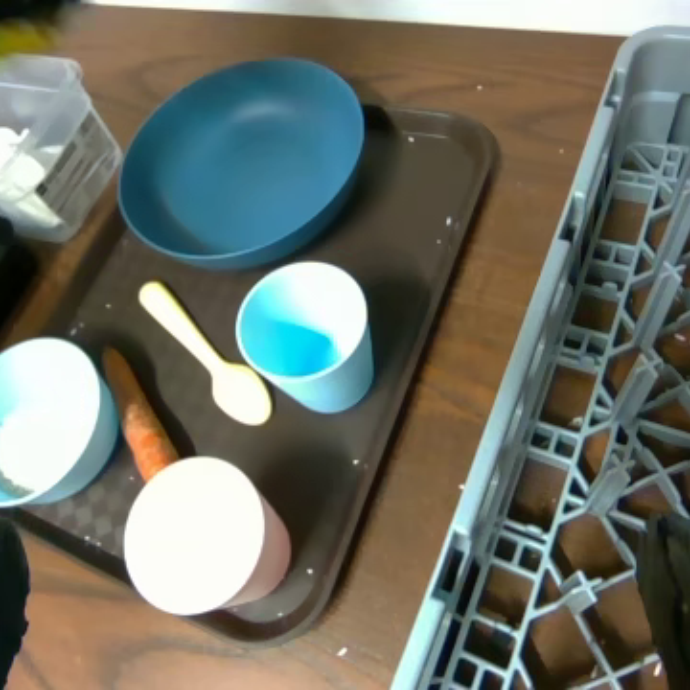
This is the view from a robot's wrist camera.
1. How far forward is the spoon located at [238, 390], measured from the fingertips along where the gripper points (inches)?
Along the tool axis, the spoon located at [238, 390] sits beyond the tool tip by 12.1 inches.
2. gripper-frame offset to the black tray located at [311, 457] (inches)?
In the end effector's own frame, reaching the black tray located at [311, 457] takes a move of 0.3 inches left, 6.5 inches down and 10.5 inches forward.
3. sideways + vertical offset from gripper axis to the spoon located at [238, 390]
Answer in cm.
In gripper coordinates, pointing the fingers straight at the spoon located at [238, 390] calls for a shift of 5.9 centimetres left and 13.9 centimetres down.
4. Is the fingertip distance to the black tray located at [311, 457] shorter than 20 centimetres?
no
